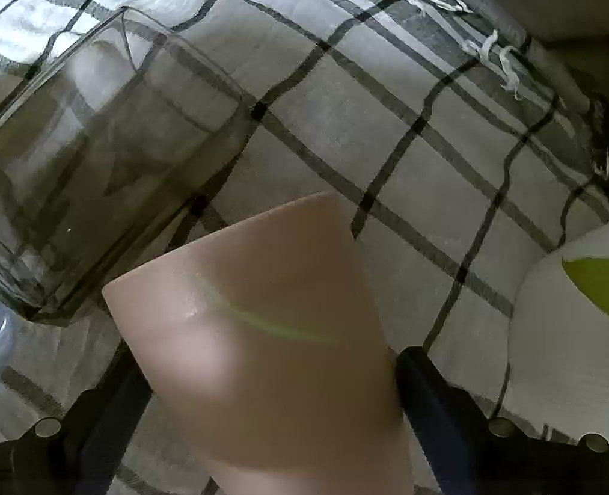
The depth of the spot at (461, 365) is 16.6 centimeters.
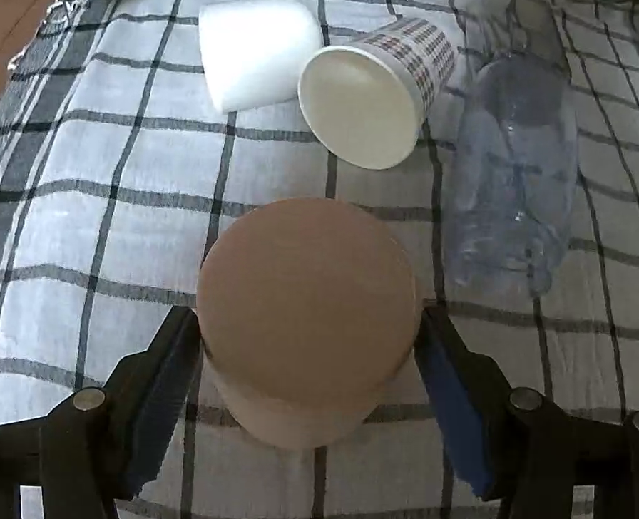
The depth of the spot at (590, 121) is 28.6 centimeters.
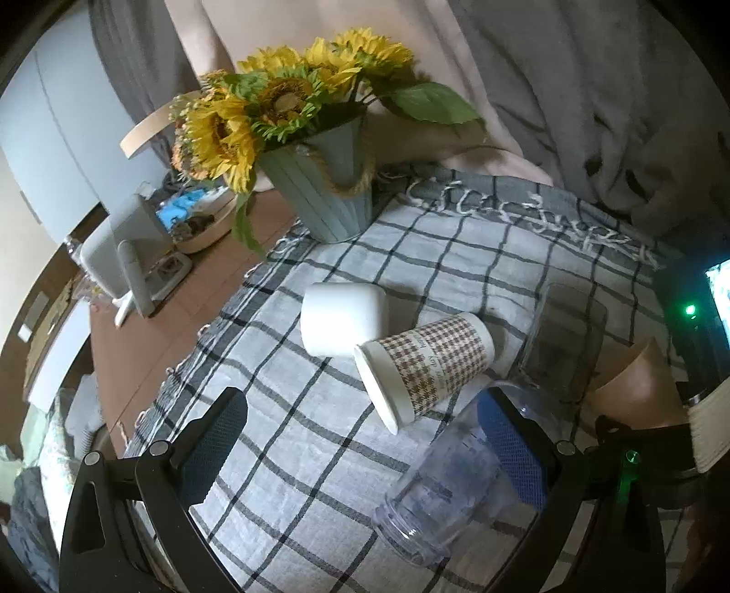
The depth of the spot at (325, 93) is 16.5 centimeters.
